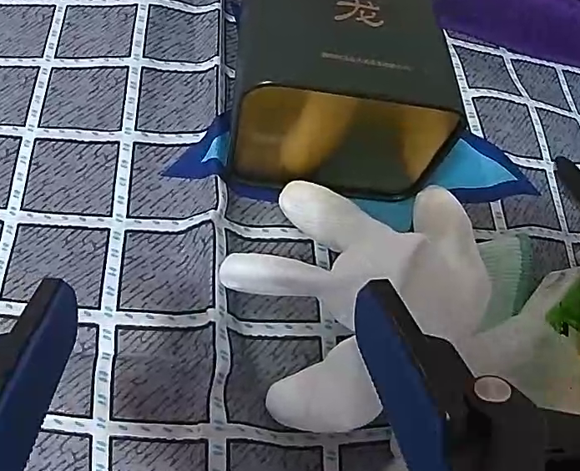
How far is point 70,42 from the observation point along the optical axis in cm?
21.4

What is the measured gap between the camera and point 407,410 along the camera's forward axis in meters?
0.09

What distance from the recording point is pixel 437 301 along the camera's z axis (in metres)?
0.14

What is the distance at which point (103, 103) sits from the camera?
205 millimetres

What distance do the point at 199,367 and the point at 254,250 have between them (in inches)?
2.00

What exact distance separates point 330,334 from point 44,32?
0.622 ft

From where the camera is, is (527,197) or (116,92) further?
(527,197)

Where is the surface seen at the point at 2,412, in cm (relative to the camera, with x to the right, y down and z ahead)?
(-4.4, 3.0, 7.0)

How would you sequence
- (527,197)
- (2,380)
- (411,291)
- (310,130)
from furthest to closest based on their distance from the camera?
(527,197)
(310,130)
(411,291)
(2,380)

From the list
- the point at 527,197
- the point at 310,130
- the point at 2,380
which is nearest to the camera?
the point at 2,380

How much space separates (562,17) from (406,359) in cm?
26.1

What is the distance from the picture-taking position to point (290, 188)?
0.19 meters

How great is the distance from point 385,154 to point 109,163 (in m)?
0.11

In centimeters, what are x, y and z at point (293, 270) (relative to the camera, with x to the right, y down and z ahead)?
(0.1, 1.1, 16.0)

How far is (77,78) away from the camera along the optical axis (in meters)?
0.21

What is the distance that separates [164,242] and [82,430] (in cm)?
7.5

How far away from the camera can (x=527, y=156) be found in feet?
0.79

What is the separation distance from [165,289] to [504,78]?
0.704 feet

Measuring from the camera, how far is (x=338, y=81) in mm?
157

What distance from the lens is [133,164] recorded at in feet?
0.65

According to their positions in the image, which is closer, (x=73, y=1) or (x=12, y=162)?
(x=12, y=162)

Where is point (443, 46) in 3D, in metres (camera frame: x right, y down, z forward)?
(0.059, -0.068, 0.177)

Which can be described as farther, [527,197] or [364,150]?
[527,197]
